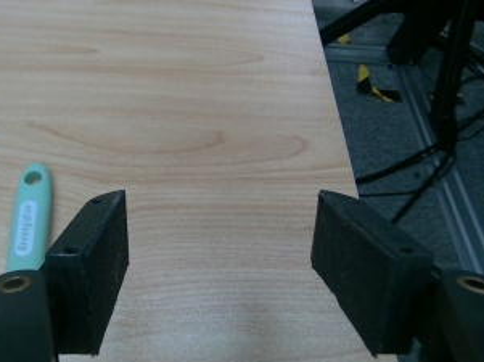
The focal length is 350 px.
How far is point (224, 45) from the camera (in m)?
0.212
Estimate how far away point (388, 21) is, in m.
1.435
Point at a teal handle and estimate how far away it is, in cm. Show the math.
Pixel: (28, 238)
Opposite edges: (13, 216), (48, 220)
Span in pixels = sqrt((48 - 13)^2 + (220 - 216)^2) = 35 px
True span: about 1.4 cm
Depth = focal length * true span / span in pixels = 350 * 1.4 / 35 = 14.0 cm
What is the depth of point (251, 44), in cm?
21.4
